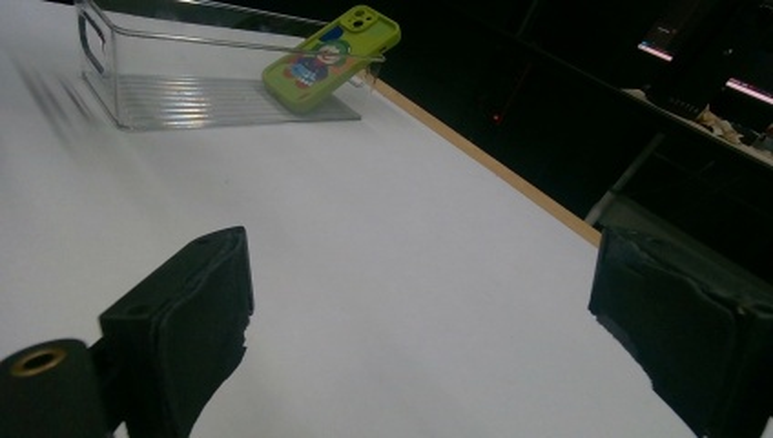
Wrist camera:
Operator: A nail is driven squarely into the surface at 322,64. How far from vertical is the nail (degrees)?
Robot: Roughly 82 degrees
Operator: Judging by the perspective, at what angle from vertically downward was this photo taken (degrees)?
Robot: Roughly 57 degrees
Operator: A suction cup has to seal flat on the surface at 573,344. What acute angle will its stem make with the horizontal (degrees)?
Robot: Roughly 90 degrees
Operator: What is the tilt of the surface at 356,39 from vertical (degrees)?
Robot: Roughly 49 degrees
